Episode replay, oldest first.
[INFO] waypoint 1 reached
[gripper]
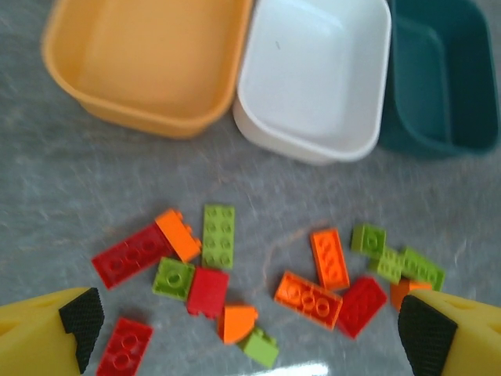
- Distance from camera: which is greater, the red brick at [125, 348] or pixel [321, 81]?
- pixel [321, 81]
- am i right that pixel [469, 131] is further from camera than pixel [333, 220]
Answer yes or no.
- yes
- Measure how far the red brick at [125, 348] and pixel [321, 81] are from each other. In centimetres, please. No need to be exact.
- 37 centimetres
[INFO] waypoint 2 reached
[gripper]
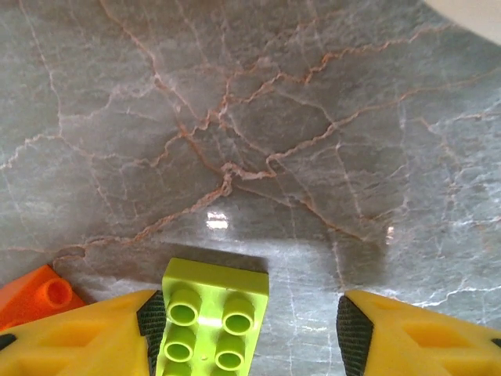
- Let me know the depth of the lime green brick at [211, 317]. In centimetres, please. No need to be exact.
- 9 centimetres
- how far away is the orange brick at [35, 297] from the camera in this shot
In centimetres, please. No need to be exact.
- 9 centimetres
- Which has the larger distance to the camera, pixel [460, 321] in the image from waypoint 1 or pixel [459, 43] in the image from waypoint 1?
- pixel [459, 43] in the image from waypoint 1
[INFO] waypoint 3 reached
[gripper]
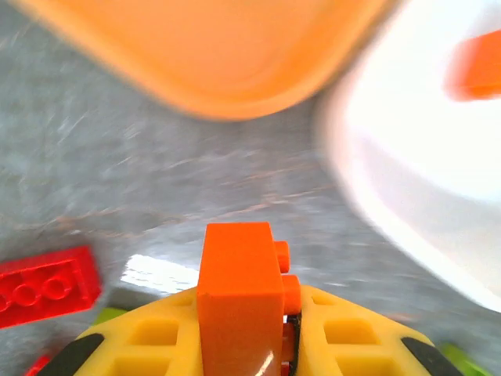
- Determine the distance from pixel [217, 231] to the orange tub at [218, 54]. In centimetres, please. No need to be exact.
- 11 centimetres
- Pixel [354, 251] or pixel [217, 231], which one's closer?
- pixel [217, 231]
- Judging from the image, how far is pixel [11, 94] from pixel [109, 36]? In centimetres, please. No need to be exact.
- 9 centimetres
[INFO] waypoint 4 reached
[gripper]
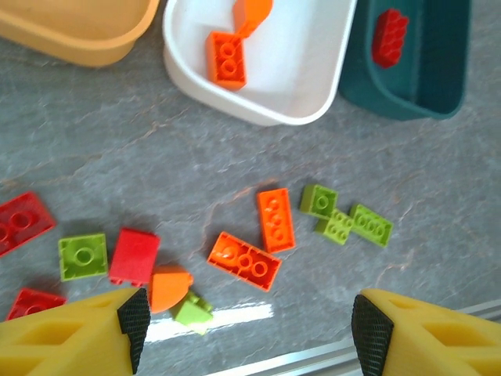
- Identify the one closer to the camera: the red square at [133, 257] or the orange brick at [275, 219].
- the red square
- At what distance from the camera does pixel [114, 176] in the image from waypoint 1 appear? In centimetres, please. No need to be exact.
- 31 centimetres
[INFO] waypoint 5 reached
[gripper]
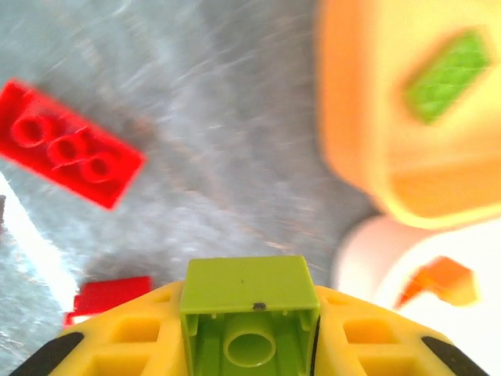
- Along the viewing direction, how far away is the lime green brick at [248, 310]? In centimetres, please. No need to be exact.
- 6 centimetres
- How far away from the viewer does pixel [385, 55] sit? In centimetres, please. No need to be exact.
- 20 centimetres
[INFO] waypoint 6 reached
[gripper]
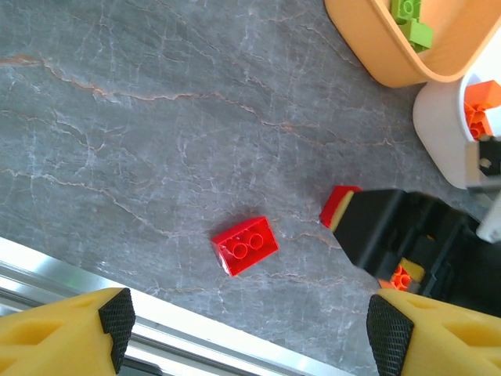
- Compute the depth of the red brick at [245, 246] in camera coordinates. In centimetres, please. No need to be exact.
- 25 centimetres
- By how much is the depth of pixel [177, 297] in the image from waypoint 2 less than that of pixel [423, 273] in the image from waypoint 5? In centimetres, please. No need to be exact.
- 17 centimetres
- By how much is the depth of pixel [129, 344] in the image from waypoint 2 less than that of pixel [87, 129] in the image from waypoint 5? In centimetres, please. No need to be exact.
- 8 centimetres
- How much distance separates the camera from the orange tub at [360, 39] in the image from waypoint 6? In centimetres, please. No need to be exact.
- 29 centimetres
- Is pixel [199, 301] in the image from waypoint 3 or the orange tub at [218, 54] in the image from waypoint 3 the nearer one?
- pixel [199, 301] in the image from waypoint 3
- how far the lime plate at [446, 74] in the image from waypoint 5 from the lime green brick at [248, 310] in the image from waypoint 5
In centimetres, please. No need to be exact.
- 22 centimetres
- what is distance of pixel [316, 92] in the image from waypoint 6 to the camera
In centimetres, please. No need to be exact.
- 30 centimetres
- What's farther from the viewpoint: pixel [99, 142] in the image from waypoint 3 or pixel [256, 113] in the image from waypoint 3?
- pixel [99, 142] in the image from waypoint 3
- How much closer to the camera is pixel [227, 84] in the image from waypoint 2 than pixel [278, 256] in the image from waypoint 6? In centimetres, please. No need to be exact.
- 22 centimetres
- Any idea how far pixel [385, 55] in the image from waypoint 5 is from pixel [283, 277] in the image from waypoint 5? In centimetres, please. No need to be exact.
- 19 centimetres
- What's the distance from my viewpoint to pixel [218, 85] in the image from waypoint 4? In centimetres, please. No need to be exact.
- 29 centimetres
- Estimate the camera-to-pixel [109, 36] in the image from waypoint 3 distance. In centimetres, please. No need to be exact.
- 12 centimetres
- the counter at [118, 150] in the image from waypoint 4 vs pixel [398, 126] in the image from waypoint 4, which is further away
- pixel [398, 126] in the image from waypoint 4
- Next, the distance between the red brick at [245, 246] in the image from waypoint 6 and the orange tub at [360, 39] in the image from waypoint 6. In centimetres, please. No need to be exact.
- 22 centimetres
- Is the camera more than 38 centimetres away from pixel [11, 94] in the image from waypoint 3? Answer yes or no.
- no
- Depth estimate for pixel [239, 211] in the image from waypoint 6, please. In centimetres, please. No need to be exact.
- 27 centimetres
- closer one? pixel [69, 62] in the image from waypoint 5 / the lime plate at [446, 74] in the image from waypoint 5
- pixel [69, 62] in the image from waypoint 5
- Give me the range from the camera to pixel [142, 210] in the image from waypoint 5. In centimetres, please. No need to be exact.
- 18 centimetres
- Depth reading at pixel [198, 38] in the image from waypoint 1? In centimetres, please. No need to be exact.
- 36 centimetres
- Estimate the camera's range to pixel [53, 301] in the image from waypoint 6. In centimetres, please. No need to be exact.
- 22 centimetres
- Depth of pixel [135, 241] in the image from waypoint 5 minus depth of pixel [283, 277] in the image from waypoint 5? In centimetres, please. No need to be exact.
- 11 centimetres
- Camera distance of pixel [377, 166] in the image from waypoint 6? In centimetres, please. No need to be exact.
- 33 centimetres
